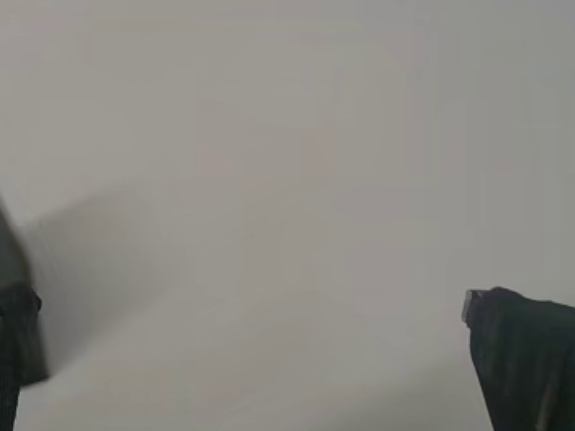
| depth to pixel [565, 410] | 8 centimeters |
| closer: pixel [479, 349] or pixel [107, 359] | pixel [479, 349] |
| pixel [102, 341] depth | 16 centimeters |
| sensor-to-pixel [7, 341] distance | 9 centimeters |
| pixel [102, 341] ↔ pixel [7, 341] distance | 7 centimeters |
| 3D distance between pixel [565, 410] and pixel [479, 349] | 3 centimeters |
